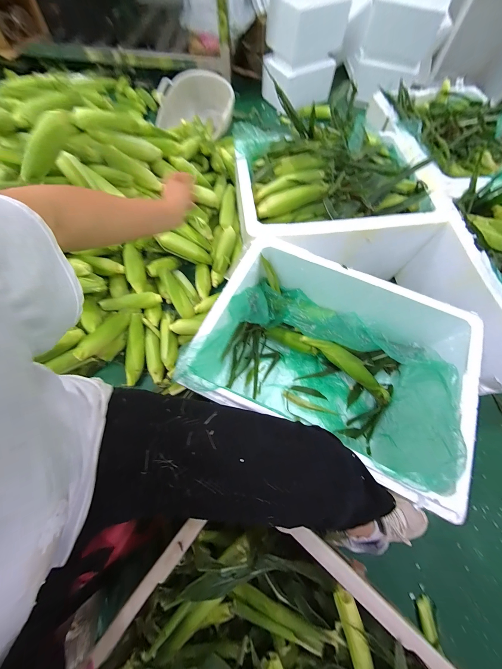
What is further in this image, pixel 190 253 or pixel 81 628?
pixel 190 253

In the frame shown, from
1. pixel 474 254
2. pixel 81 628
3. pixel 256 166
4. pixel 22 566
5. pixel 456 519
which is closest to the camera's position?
pixel 22 566

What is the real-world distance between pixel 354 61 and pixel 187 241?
1659mm

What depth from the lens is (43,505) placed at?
0.559 feet

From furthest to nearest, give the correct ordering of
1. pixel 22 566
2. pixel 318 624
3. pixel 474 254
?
1. pixel 474 254
2. pixel 318 624
3. pixel 22 566

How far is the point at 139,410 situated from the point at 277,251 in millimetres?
494

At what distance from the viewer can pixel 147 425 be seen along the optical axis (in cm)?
35.6

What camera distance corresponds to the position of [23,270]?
0.179 metres

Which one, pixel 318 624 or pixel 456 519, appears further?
pixel 456 519

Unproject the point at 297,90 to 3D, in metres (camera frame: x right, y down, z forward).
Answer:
(0.286, -1.499, 1.378)

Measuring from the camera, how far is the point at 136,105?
136.2 cm

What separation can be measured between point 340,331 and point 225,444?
0.526m

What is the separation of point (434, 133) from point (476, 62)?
132.2 centimetres

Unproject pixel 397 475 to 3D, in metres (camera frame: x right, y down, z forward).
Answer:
(0.264, 0.254, 0.404)

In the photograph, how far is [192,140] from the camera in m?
0.975

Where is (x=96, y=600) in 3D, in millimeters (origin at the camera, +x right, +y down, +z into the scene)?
(-358, 618, 521)

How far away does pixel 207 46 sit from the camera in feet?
4.363

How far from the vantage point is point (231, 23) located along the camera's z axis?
53.39 inches

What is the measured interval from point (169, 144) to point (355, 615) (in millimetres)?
1378

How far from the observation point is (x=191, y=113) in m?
1.343

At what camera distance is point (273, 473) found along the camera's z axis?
11.16 inches

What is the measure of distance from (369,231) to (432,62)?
5.929 feet

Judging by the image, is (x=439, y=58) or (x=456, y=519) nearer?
(x=456, y=519)
